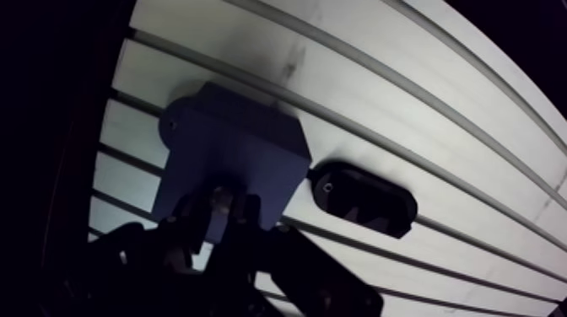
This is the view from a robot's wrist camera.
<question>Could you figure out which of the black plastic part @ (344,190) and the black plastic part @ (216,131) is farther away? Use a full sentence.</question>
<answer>Depth comparison of the black plastic part @ (344,190) and the black plastic part @ (216,131): the farther is the black plastic part @ (344,190).</answer>
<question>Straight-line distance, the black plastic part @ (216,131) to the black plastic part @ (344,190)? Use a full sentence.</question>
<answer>The black plastic part @ (216,131) and the black plastic part @ (344,190) sit about 4.8 in from each other.</answer>
